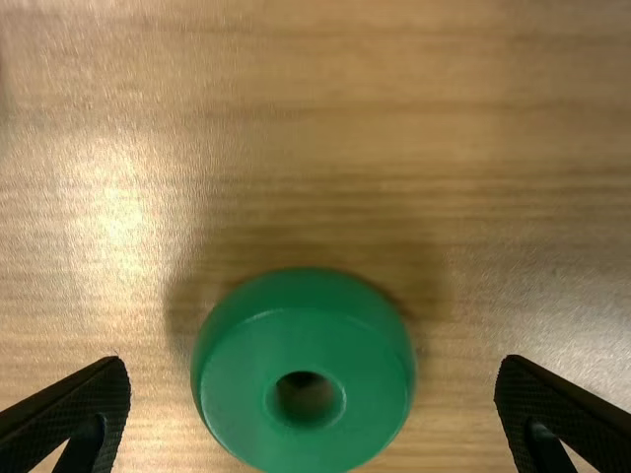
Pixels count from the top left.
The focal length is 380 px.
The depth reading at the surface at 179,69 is 8.9 cm.
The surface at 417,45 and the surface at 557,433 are 8.5 cm apart.
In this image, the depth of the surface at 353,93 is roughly 9.0 cm.
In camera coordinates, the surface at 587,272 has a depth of 10.4 cm.
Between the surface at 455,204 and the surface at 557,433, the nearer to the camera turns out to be the surface at 557,433.
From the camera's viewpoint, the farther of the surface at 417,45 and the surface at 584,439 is the surface at 417,45.
